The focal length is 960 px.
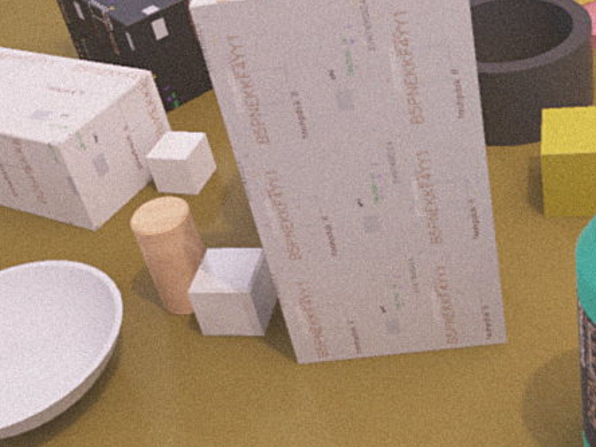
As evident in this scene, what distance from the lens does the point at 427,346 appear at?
421 millimetres

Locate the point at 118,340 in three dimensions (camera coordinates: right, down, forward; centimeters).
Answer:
(-8.7, 5.7, 47.3)

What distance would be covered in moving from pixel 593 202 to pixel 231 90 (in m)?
0.21

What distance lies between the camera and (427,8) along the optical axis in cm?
31.9

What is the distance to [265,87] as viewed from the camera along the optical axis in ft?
1.13

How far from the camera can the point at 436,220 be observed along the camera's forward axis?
376mm

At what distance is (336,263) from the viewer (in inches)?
15.50

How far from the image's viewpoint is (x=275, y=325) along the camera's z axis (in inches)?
18.00

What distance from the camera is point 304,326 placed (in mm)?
418

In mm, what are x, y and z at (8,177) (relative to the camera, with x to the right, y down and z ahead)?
(-166, -26, 564)

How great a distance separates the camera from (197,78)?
0.64 m

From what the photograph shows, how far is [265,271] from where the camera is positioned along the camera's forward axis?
0.45 m

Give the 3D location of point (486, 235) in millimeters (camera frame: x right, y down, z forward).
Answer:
(76, 5, 378)

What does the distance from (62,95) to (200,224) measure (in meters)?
0.11
